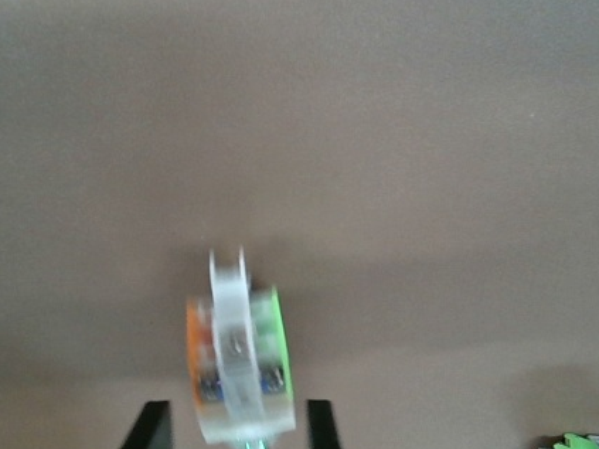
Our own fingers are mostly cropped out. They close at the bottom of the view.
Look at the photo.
to point at the small white switch block at column 235, row 367 how must the gripper move in left right and up down
A: left: 0.1 centimetres, then up: 2.0 centimetres
B: left: 0.1 centimetres, then down: 2.0 centimetres
=> A
